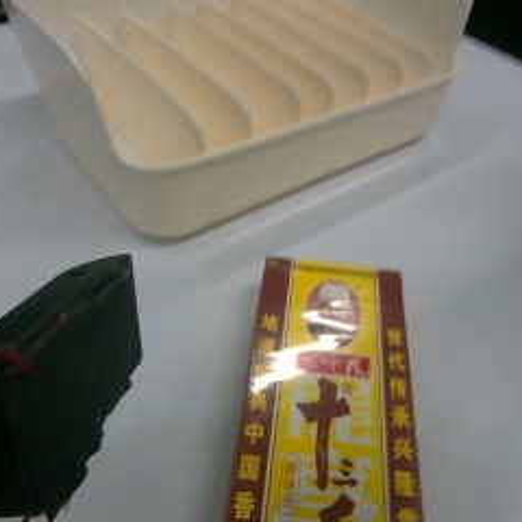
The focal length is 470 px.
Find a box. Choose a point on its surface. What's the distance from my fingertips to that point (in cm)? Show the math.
Where the fingertips would meet: at (349, 292), depth ≈ 11.4 cm
Box: at (327, 440), depth ≈ 15.0 cm
Forward = object depth - fingertip depth = 15.0 - 11.4 = 3.6 cm
Right of the fingertips ≈ -0.4 cm
Down from the fingertips ≈ 4.9 cm
Distance = √(forward² + right² + down²) = √(3.6² + (-0.4)² + 4.9²) = 6.1 cm
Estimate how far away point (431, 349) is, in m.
0.21
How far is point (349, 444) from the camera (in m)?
0.15
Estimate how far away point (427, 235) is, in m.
0.26
